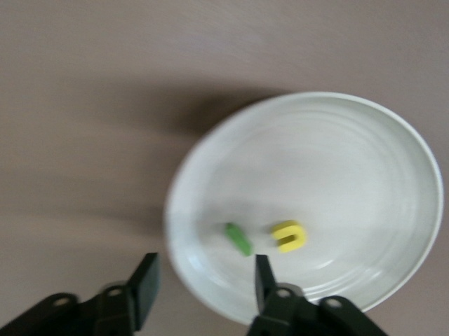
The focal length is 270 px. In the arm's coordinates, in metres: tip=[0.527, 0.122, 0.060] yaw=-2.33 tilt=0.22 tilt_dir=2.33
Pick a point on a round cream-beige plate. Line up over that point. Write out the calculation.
Round cream-beige plate: at (365, 140)
Going straight down, the gripper lands at: (212, 221)
Offset right in the image ≈ 0.111 m
Offset up in the image ≈ 0.065 m
Image right, in the arm's axes = (cos(yaw), sin(yaw)) = (cos(-2.33), sin(-2.33)) = (-0.688, -0.725)
Image up, in the arm's axes = (-sin(yaw), cos(yaw)) = (0.725, -0.688)
Move = offset right · image right + offset up · image up = 0.111 · (-0.688, -0.725) + 0.065 · (0.725, -0.688) = (-0.029, -0.125) m
Target = tip + move = (0.527, 0.122) + (-0.029, -0.125) = (0.498, -0.003) m
Length of the move = √((-0.029)² + (-0.125)²) = 0.128 m
Already lined up (within 0.02 m)? 0.128 ≥ 0.02, so no
